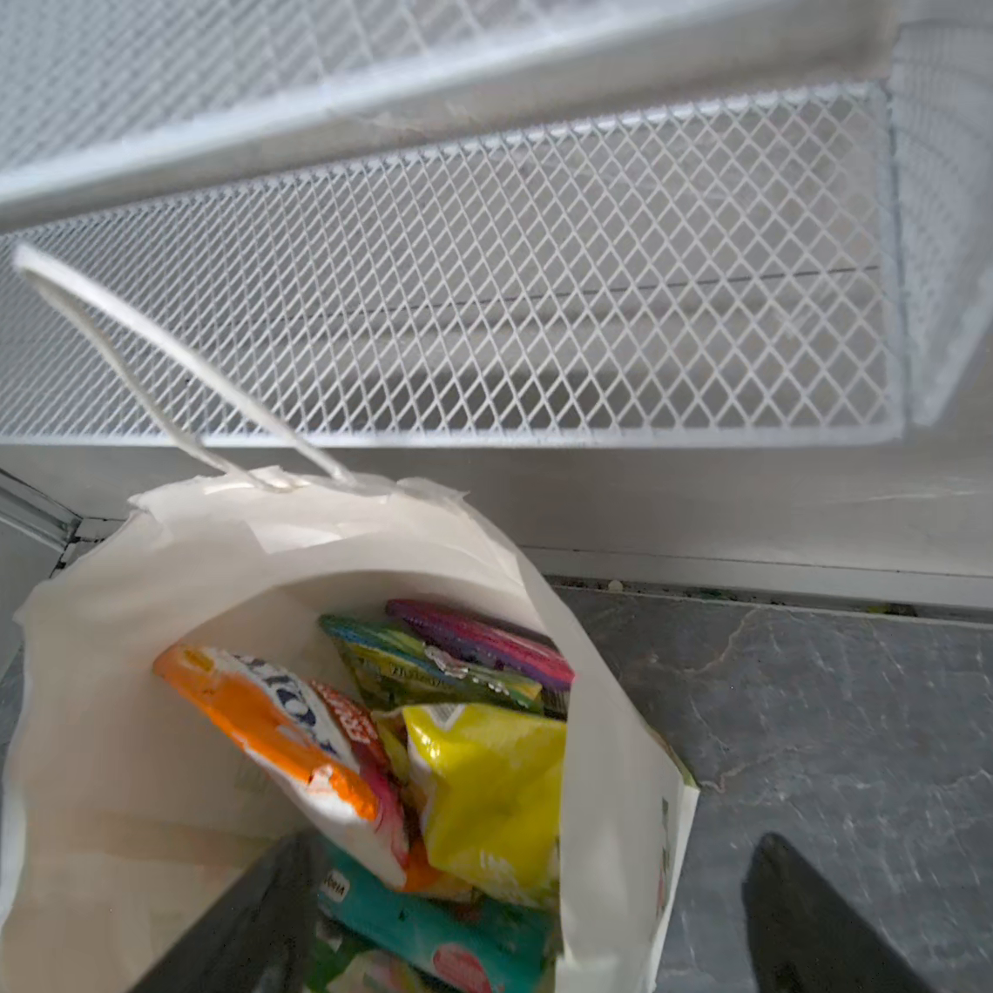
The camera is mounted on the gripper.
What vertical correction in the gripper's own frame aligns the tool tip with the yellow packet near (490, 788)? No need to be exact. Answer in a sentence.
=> You'd move 10 centimeters down.
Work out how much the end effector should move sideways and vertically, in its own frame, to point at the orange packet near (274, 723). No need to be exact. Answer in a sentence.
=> Go 10 centimeters to the left and 7 centimeters down.
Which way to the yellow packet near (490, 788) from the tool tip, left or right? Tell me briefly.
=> Left!
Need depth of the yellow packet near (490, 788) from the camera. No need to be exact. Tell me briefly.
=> Somewhere near 23 centimeters.
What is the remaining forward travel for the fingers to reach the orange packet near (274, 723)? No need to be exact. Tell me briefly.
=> About 9 centimeters.
